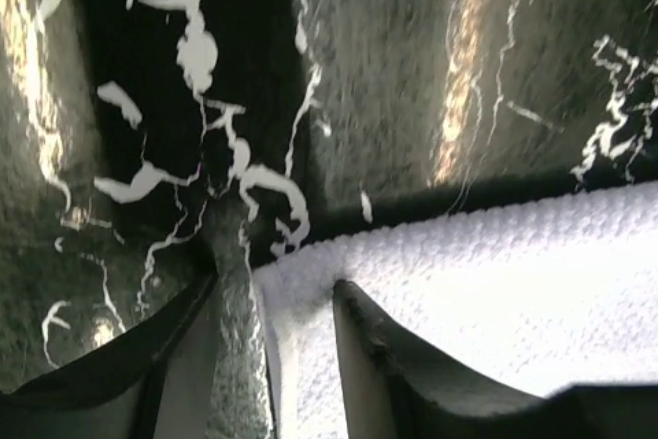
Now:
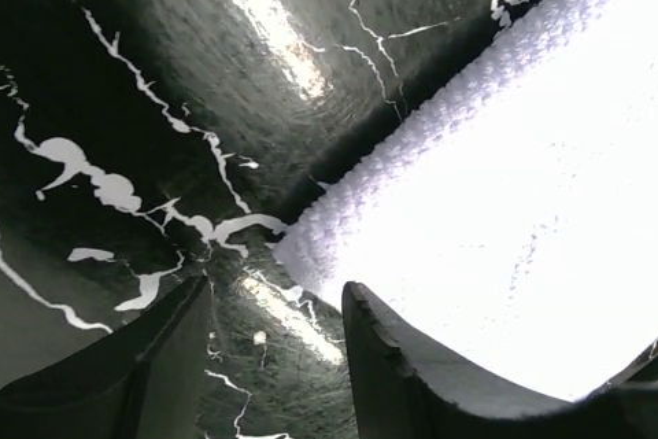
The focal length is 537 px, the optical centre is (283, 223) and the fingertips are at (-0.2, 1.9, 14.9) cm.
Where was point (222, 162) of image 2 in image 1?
[305, 106]
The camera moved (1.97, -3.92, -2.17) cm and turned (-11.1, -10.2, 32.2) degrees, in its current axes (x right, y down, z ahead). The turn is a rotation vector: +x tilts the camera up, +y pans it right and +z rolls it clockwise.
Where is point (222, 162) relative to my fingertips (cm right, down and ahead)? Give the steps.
Match in image 1: (305, 106)
Lens distortion: small
With the camera's turn undone = (305, 106) rotated by (11.1, 10.2, -32.2) degrees = (300, -27)
Disparity in y = -27 - 162 = -189 px
Pixels from centre = -27 - 223 = -250 px
Depth = (focal length * move down - pixels from centre * move ahead) / disparity = (537 * (-3.92) - (-250) * (-2.17)) / (-189) = (-2105.04 - 542.5) / (-189) = -2647.54 / (-189) = 14.0 cm
Right of the camera = (x - centre x) * depth / focal length = (222 - 283) * 14.0 / 537 = -1.6 cm
Down from the camera = (y - centre y) * depth / focal length = (162 - 223) * 14.0 / 537 = -1.6 cm
From the fingertips = (right, down, depth) - fingertips = (-1.6, -1.6, 14.0) - (-0.2, 1.9, 14.9) = (-1.4, -3.5, -0.9) cm
Is that point where the fingertips would close? no
